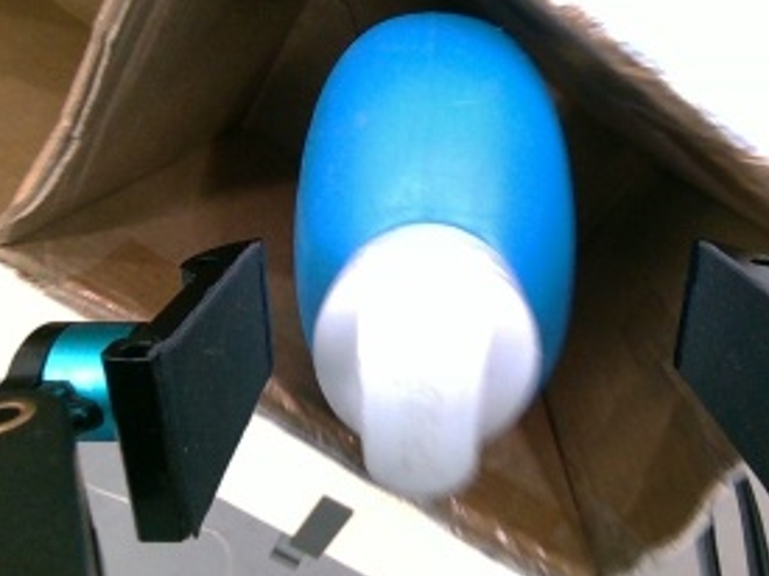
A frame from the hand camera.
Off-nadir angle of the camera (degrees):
23
